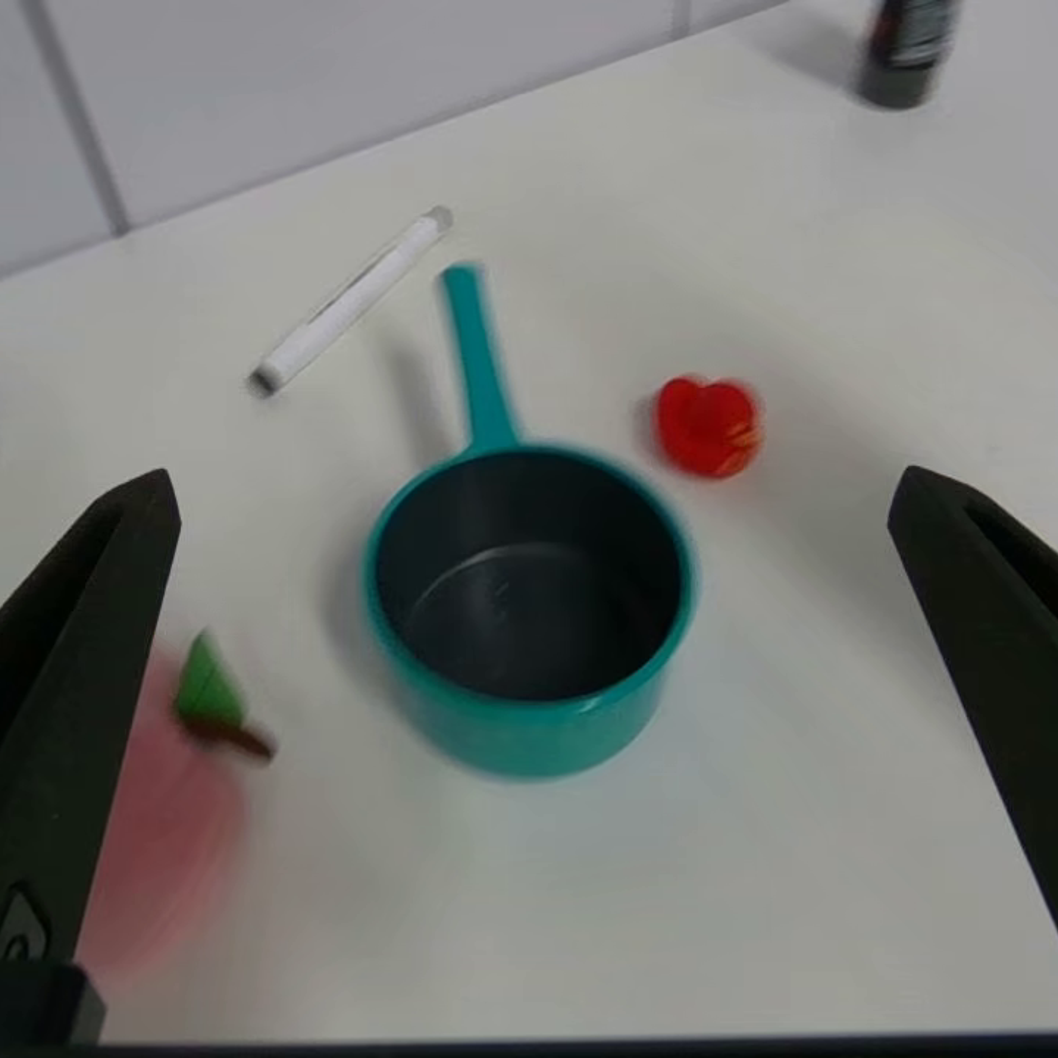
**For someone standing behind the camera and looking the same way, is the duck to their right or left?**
right

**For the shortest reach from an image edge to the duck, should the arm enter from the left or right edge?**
right

